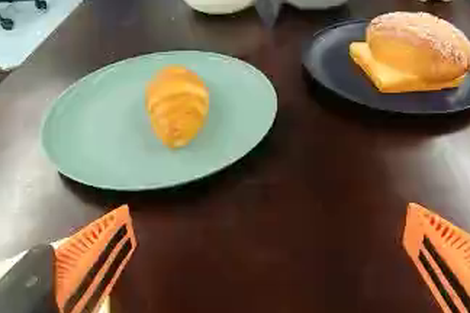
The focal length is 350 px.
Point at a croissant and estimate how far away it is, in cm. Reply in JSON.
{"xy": [176, 93], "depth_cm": 35.8}
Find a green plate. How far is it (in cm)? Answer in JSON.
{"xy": [102, 144], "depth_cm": 35.0}
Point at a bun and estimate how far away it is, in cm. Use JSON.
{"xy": [415, 42], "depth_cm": 39.4}
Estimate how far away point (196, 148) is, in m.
0.345
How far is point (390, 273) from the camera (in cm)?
25.5
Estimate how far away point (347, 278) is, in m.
0.252
